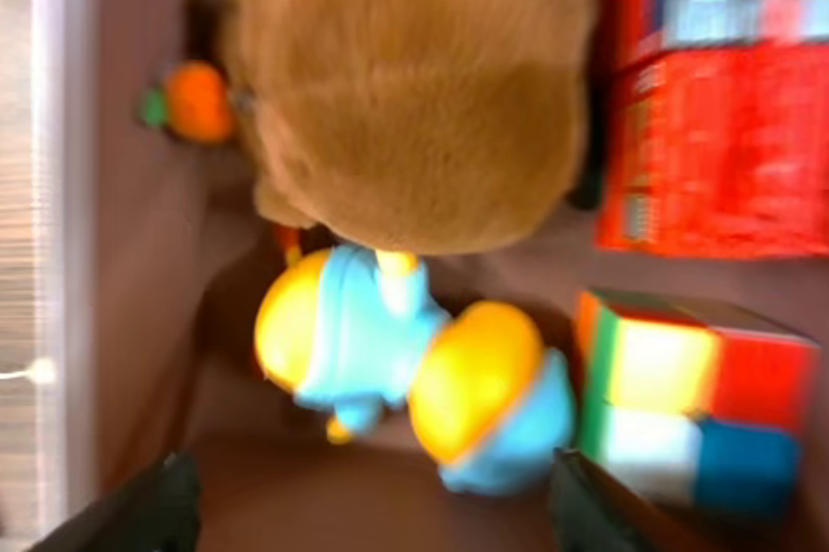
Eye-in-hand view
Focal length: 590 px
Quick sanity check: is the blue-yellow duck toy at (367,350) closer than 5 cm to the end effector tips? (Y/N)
N

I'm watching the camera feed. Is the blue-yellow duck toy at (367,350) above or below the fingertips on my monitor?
above

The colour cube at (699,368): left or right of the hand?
right

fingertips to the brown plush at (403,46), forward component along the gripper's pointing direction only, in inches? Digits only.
2.4

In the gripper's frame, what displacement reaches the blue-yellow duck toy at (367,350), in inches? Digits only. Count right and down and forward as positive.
(-0.1, 1.0, 2.9)

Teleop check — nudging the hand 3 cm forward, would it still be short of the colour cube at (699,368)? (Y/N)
Y

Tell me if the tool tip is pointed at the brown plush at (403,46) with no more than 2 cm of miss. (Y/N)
N

